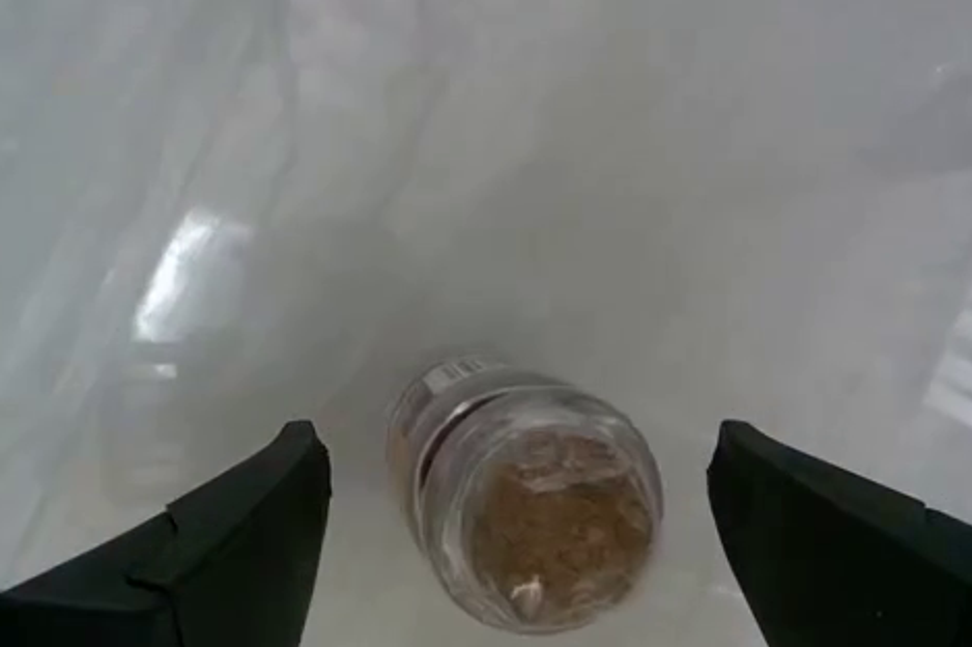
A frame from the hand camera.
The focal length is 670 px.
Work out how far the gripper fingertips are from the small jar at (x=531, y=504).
approximately 17mm

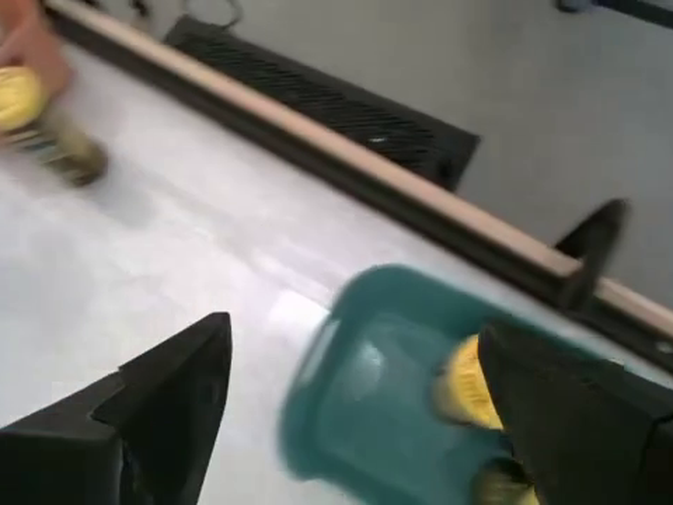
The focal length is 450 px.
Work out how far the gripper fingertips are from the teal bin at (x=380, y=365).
approximately 250mm

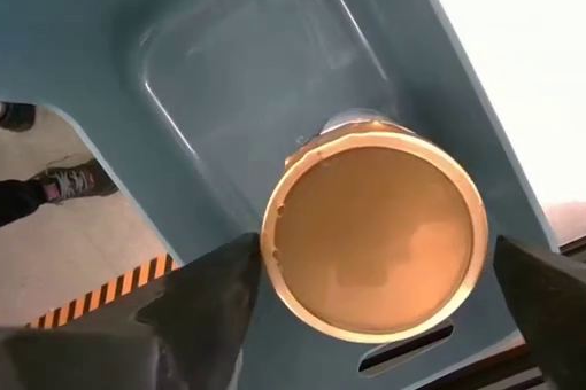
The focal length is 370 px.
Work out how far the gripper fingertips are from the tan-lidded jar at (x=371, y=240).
approximately 10mm

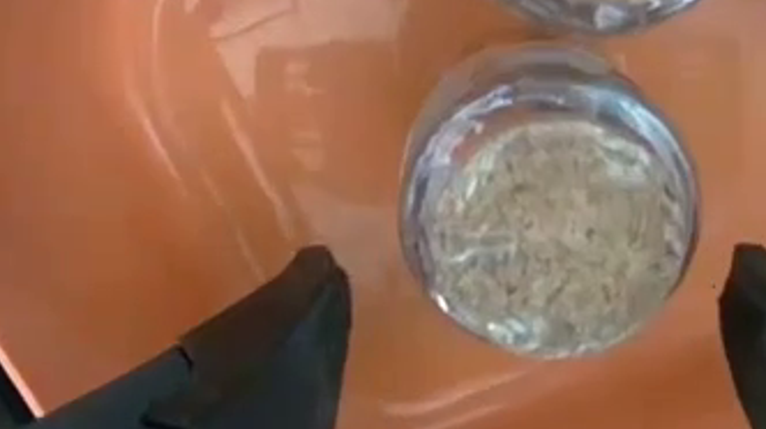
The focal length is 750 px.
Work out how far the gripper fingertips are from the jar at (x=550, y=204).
approximately 25mm

